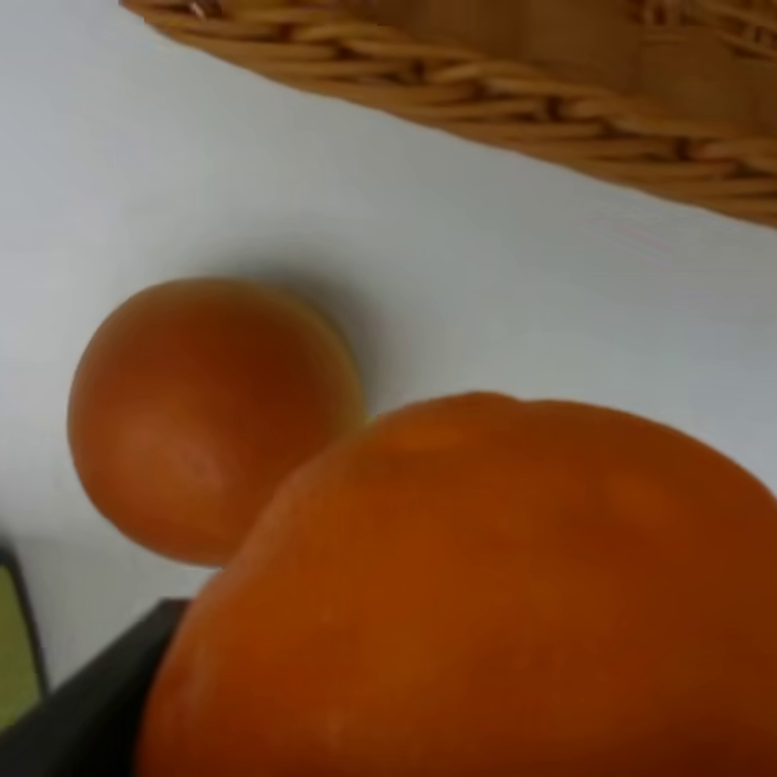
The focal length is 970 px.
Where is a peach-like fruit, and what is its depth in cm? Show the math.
Location: (208, 413)
Opposite edges: (97, 509), (304, 302)
Apparent size = sqrt((304 - 97)**2 + (509 - 302)**2) = 293 px
True size ~ 6.5 cm
Depth = focal length * true size / apparent size = 970 * 6.5 / 293 = 21.5 cm
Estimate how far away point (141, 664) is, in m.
0.113
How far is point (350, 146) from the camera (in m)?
0.246
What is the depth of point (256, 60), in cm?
17.9
